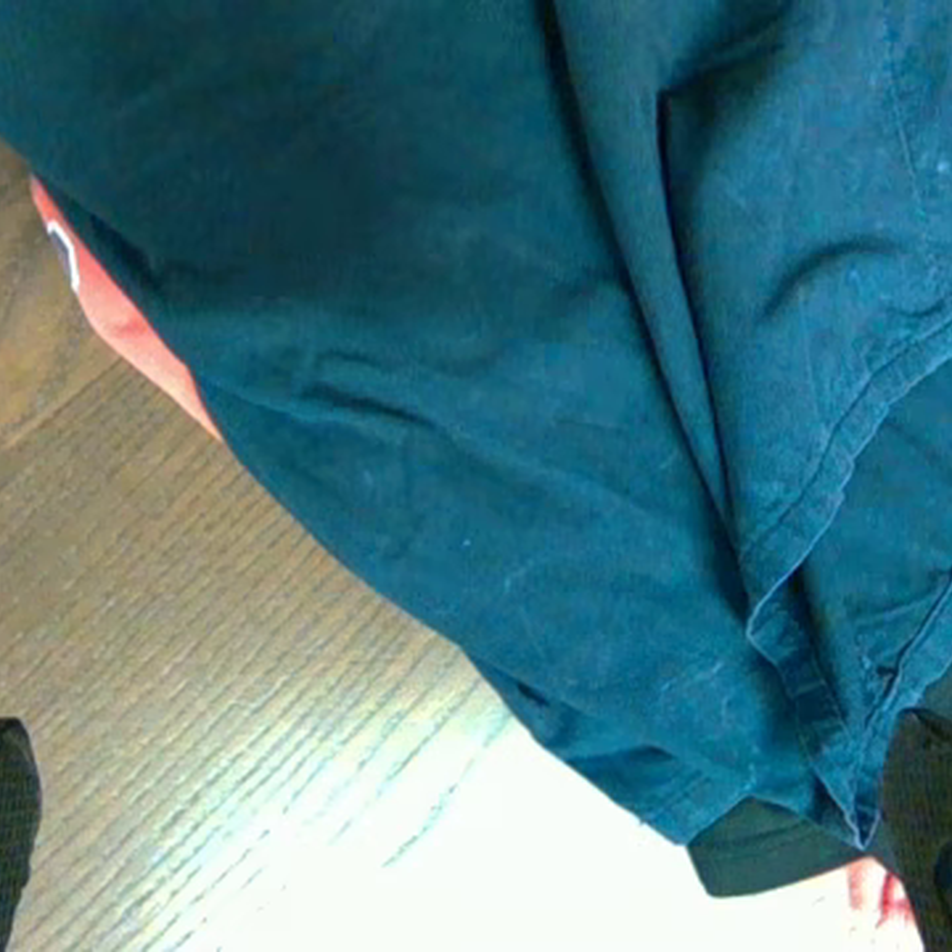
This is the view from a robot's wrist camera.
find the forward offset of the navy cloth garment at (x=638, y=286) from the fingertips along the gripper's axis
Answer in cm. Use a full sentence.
In the gripper's forward direction, the gap from the tips to the navy cloth garment at (x=638, y=286) measures 14.4 cm.
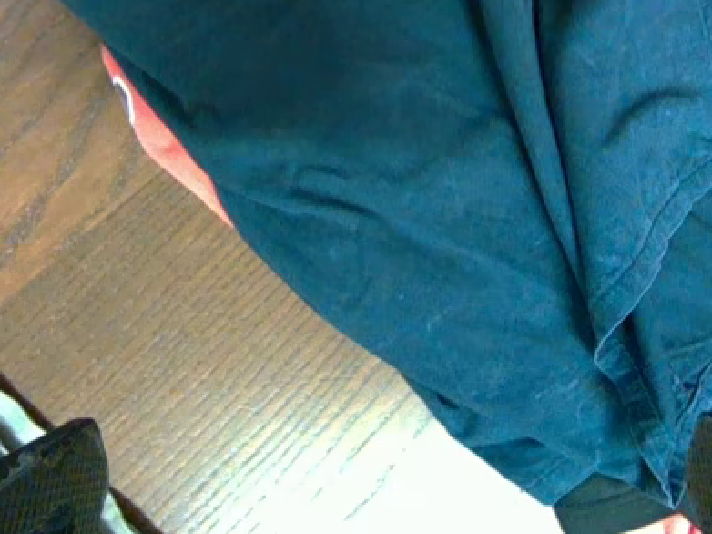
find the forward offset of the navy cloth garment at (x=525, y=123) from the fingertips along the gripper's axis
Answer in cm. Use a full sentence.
In the gripper's forward direction, the gap from the tips to the navy cloth garment at (x=525, y=123) measures 14.3 cm.
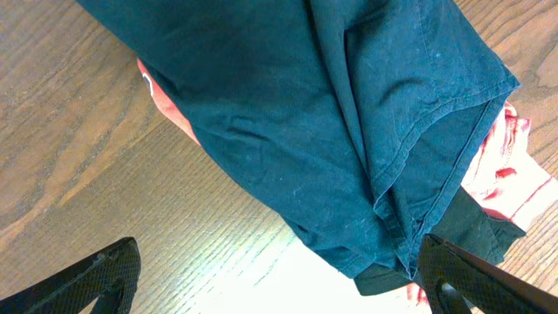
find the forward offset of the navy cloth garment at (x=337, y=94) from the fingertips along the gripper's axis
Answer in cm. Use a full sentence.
In the gripper's forward direction, the gap from the tips to the navy cloth garment at (x=337, y=94) measures 14.4 cm.
